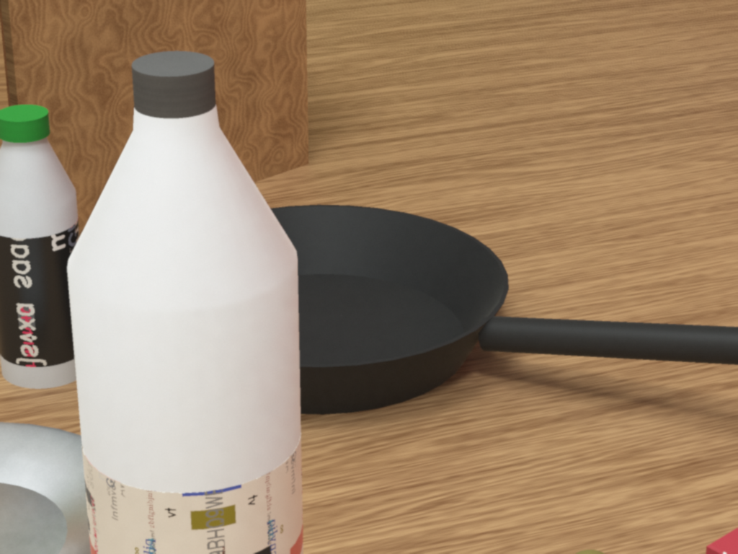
The camera sees the bottle near <34, 253> at a depth of 99.4 centimetres.
From where the picture was taken, the surface at <466, 510> is about 91.0 centimetres away.
In camera coordinates, the surface at <143, 519> has a depth of 64.9 centimetres.
